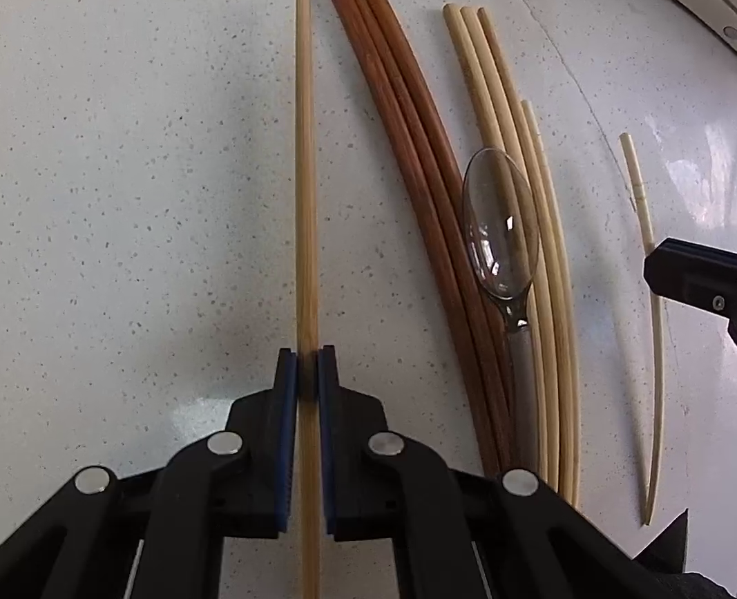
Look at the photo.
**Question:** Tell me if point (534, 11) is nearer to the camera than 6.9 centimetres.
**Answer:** no

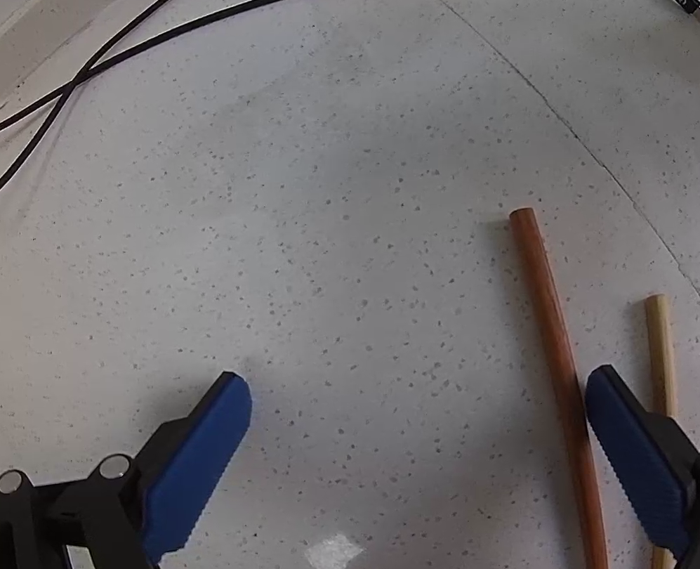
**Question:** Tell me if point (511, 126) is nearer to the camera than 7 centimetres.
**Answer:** no

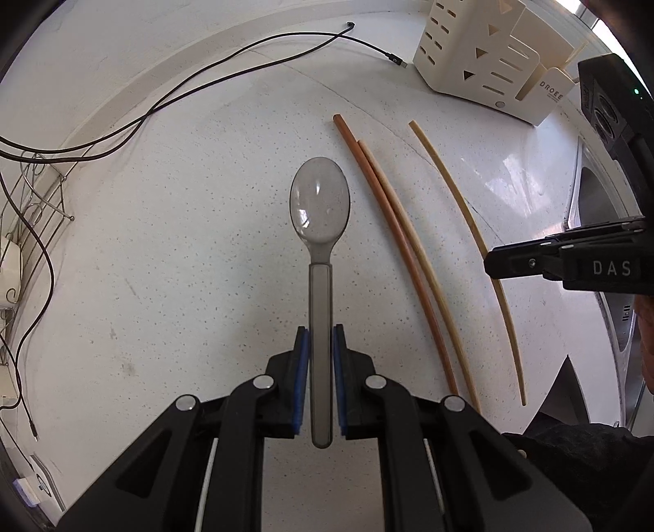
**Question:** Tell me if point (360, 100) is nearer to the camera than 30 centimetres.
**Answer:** yes

